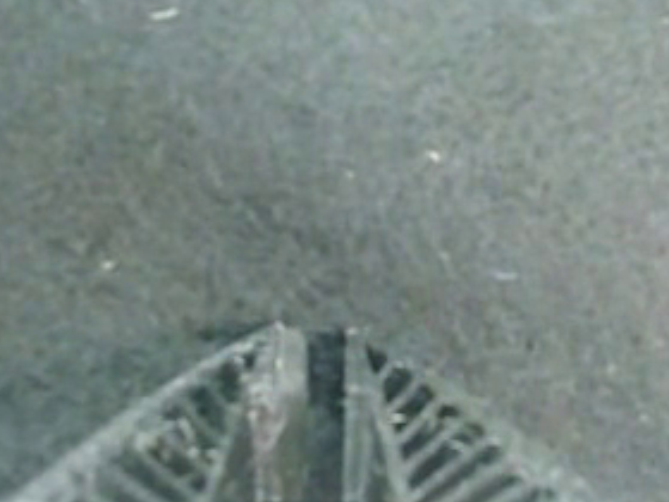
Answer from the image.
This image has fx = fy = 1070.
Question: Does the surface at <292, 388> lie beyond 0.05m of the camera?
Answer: Yes.

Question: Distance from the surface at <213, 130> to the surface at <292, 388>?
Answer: 0.041m.

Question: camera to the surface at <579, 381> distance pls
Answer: 0.144m.

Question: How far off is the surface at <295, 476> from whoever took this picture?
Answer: 0.126m.

